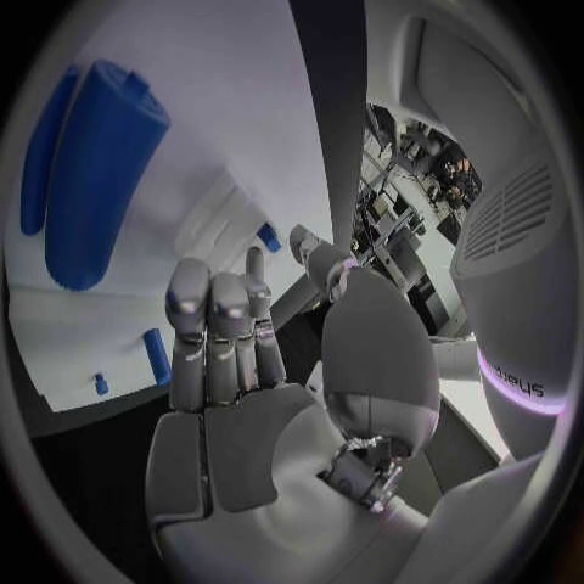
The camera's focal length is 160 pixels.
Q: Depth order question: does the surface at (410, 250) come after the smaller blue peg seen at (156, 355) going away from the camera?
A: Yes.
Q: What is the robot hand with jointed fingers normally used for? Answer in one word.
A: Grasping
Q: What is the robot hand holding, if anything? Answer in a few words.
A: Nothing, it's empty.
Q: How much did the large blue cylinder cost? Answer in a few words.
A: Can't tell from the photo.
